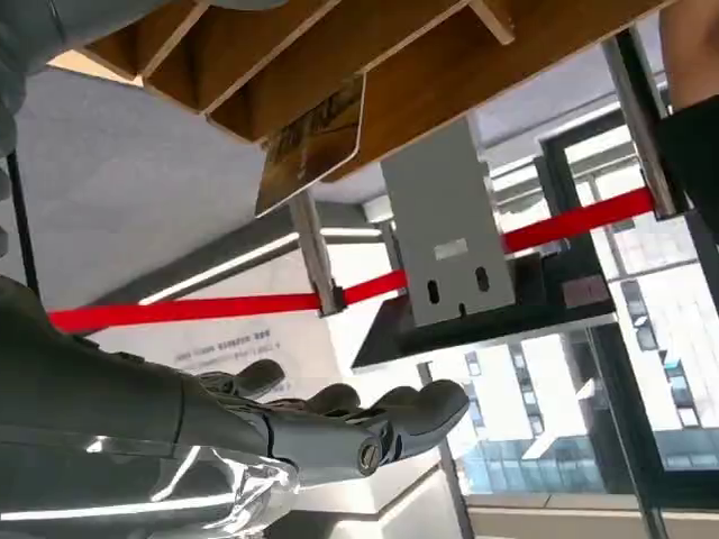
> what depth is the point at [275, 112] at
19.2 centimeters
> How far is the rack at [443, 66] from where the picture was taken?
17.8 centimeters
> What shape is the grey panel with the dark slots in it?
It is a flat, roughly rectangular panel.
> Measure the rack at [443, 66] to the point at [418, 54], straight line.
1.2 centimeters
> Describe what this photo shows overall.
The view is tilted and looks up in an indoor space, with dark, shiny robotic fingers reaching in from the left. A brown wooden piece with dividers is overhead, with a thin card and a grey panel near it. Behind them are red barrier straps on metal posts and large windows.
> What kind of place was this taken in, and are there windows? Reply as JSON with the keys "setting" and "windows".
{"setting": "indoor room", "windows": true}
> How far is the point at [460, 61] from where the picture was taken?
17.4 centimeters
